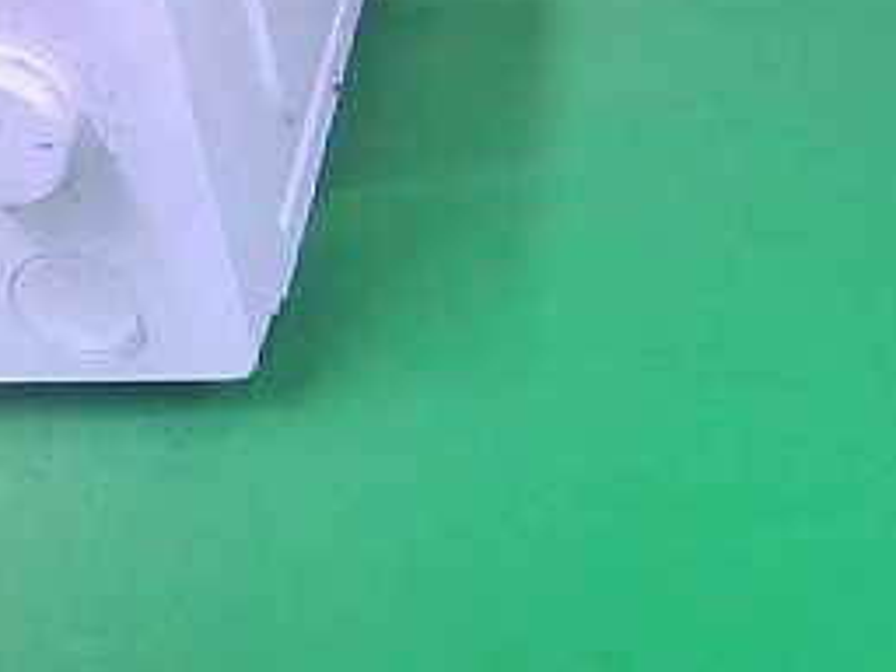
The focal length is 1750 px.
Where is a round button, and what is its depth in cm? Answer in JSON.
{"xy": [71, 299], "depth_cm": 49.3}
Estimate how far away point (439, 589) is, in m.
0.486
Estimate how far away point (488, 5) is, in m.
0.692
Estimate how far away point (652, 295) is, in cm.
57.2
